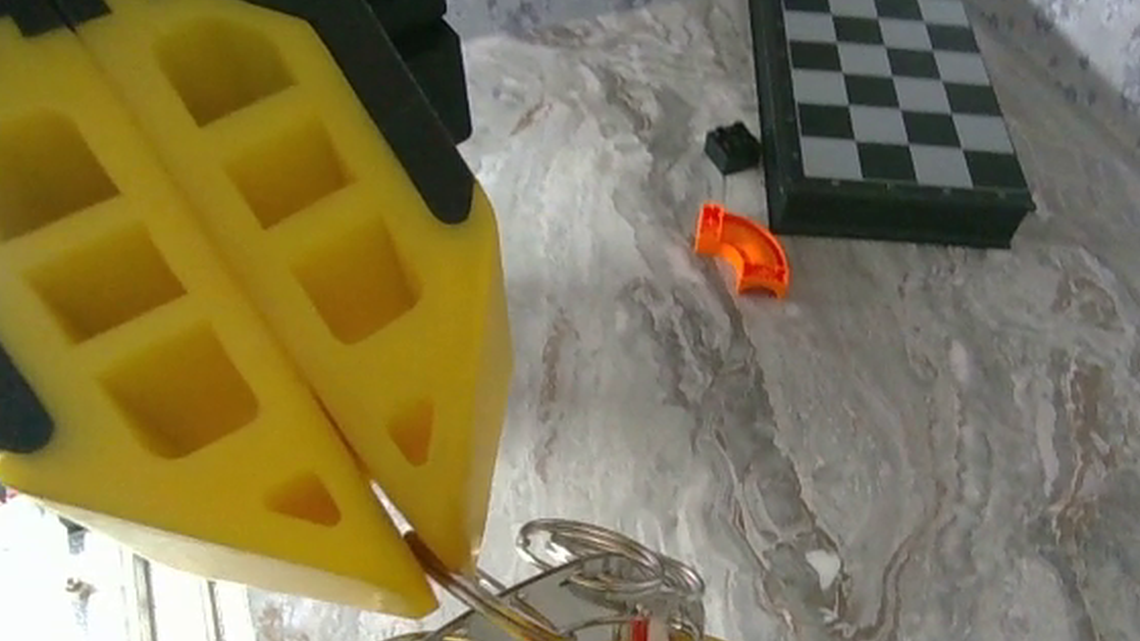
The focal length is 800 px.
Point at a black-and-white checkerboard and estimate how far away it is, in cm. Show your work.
Location: (875, 82)
Opposite edges: (761, 96), (987, 75)
Size in the image = sqrt((987 - 761)^2 + (96 - 75)^2) = 227 px
True size: about 18.4 cm
Distance = focal length * true size / size in the image = 800 * 18.4 / 227 = 64.8 cm
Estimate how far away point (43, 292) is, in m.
0.070
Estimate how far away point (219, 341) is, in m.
0.073
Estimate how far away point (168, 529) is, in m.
0.069
